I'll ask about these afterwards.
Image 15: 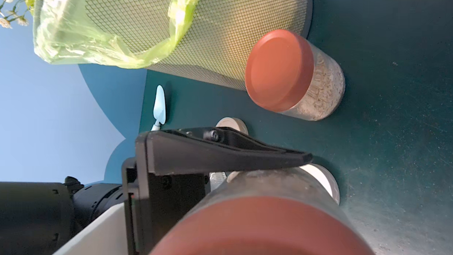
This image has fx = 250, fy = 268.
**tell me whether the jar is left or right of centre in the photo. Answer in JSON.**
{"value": "right"}

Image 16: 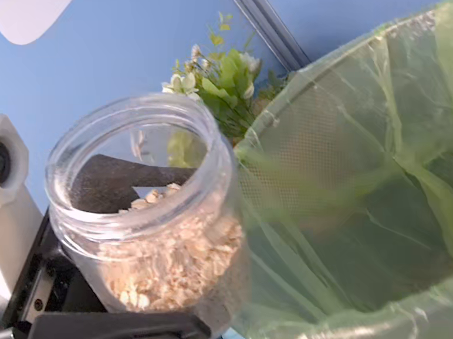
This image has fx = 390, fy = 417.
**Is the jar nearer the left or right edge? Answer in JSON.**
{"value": "left"}

